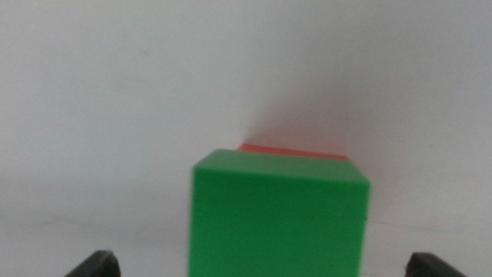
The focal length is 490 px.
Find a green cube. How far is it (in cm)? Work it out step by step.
Pixel: (279, 205)
Edges: (191, 237), (360, 252)
Apparent size = sqrt((360 - 191)**2 + (252 - 237)**2) = 170 px
True size ~ 5.1 cm
Distance = focal length * true size / apparent size = 490 * 5.1 / 170 = 14.7 cm
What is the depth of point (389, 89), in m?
0.226
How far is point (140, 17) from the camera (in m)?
0.235
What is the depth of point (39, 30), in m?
0.242
